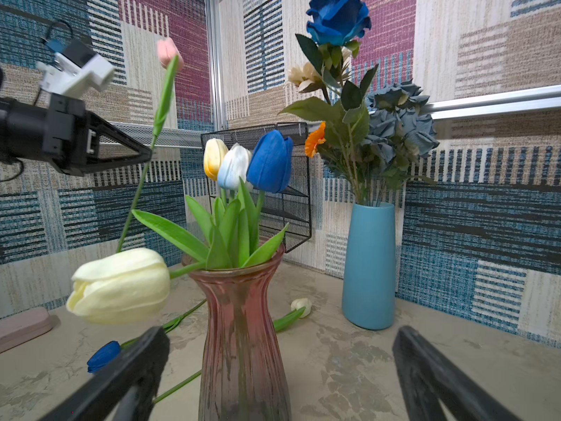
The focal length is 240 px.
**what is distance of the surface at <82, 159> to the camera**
It's 10.8 in away.

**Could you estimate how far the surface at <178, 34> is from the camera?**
Looks like 29.7 in.

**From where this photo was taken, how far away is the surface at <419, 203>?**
20.9 in, roughly.

